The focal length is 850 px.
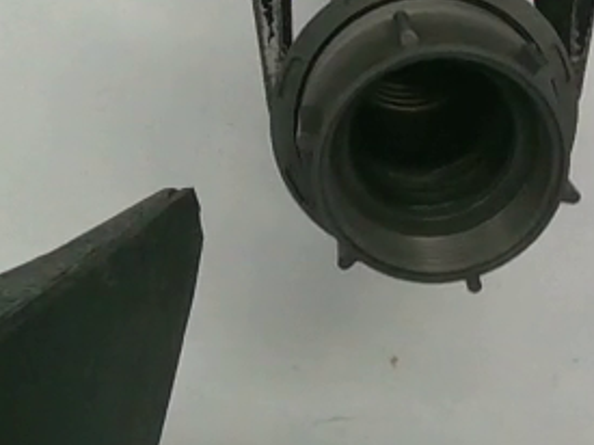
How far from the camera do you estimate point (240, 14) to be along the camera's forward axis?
402mm

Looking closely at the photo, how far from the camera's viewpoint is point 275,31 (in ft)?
0.618

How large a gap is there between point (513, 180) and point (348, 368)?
220 millimetres

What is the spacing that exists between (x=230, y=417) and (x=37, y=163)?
0.424ft

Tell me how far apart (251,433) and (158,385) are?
0.770ft

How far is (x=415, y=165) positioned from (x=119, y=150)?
211mm

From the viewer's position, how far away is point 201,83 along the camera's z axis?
38.9 centimetres

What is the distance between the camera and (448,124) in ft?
0.617

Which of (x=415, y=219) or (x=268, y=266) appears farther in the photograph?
(x=268, y=266)

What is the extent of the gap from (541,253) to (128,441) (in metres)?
0.333

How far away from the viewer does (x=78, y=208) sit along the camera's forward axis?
14.27 inches

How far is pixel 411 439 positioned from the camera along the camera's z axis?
384mm

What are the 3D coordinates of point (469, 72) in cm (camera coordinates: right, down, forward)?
(3.8, -3.3, 18.1)

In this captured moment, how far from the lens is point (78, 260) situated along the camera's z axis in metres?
0.115

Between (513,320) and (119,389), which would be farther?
(513,320)

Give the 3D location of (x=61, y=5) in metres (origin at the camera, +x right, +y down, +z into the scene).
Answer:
(-0.101, -0.095, 0.377)

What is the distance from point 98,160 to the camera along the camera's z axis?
368mm

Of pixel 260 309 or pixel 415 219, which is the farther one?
pixel 260 309

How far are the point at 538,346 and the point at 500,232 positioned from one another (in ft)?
0.838

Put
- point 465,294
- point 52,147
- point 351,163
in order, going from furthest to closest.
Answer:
point 465,294 > point 52,147 > point 351,163

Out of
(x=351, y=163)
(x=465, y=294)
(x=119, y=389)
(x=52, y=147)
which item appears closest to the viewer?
(x=119, y=389)

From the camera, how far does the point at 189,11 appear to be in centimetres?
39.4

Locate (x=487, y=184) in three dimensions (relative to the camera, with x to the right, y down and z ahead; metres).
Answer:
(0.041, -0.008, 0.180)
